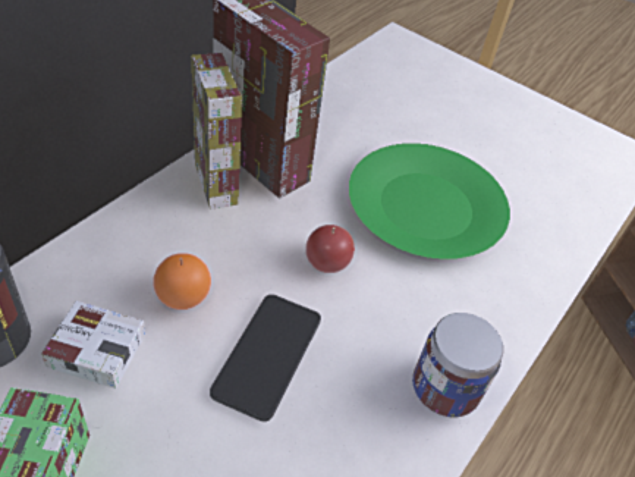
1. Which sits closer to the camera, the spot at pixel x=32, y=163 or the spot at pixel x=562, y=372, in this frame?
the spot at pixel x=32, y=163
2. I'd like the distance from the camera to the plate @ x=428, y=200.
~94.3 cm
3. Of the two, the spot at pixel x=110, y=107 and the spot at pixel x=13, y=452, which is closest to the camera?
the spot at pixel x=13, y=452
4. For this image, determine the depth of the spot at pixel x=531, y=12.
~270.3 cm
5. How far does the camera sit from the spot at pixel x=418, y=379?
~71.9 cm
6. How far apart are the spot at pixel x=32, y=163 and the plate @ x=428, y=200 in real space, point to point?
~62.6 cm
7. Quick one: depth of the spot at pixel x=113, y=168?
~122.3 cm
